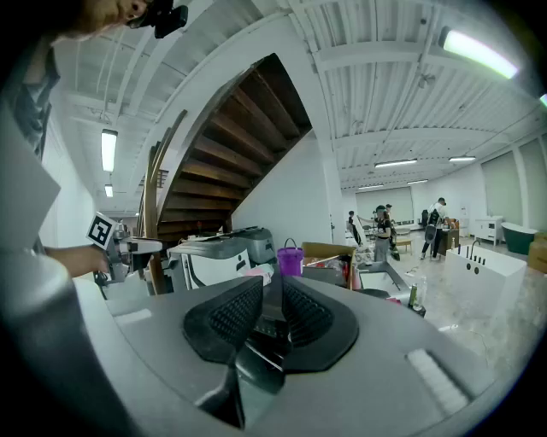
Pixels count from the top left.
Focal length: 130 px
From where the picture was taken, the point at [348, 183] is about 4.1 metres away.
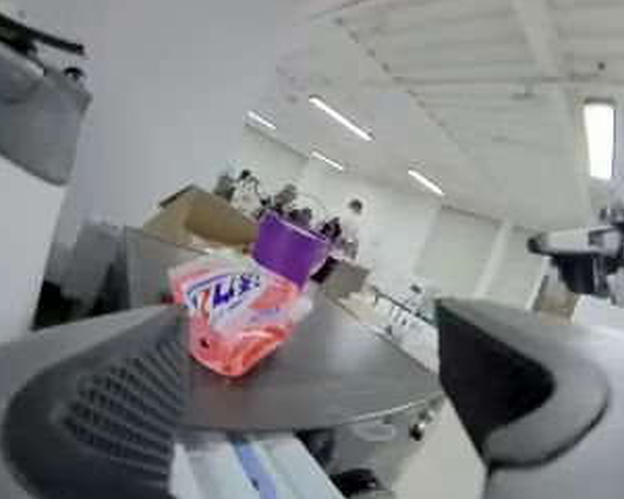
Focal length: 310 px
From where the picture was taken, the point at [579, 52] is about 1.3 metres away.
